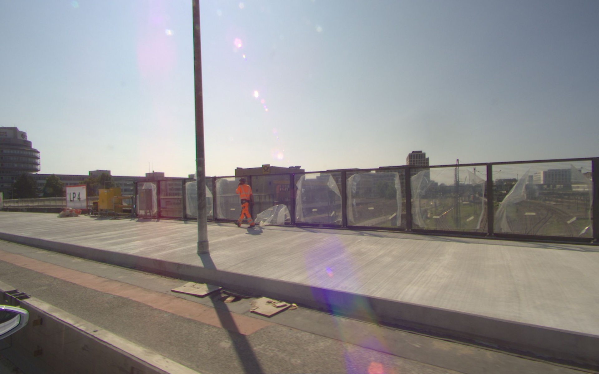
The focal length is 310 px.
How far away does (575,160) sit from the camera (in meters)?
6.87

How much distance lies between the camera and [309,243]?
24.7ft

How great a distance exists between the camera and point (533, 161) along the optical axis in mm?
7271

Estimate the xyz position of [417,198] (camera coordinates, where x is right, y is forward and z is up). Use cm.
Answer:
(332, 864, -15)

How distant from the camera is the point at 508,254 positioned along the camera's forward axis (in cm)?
598

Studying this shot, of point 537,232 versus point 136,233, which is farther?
point 136,233

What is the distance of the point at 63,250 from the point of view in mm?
8822

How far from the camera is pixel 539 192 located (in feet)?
23.7

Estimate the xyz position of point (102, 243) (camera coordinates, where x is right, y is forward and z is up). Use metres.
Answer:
(-5.39, 8.36, -1.34)

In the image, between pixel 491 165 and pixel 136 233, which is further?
pixel 136 233

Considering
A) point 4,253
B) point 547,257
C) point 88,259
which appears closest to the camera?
point 547,257

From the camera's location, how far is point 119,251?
7361mm

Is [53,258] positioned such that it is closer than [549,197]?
No

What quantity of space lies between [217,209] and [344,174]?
5.93 metres

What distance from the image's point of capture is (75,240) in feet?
29.5

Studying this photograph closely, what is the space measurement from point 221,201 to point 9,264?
6981 mm

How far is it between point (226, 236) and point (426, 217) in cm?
575

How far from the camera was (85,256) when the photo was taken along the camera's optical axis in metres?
8.03

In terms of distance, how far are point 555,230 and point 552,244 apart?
49 centimetres

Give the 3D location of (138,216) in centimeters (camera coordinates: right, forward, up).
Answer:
(-820, 1555, -114)

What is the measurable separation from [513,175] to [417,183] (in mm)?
2212

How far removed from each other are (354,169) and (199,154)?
485cm

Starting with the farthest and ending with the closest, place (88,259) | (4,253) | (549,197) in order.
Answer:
(4,253) → (88,259) → (549,197)
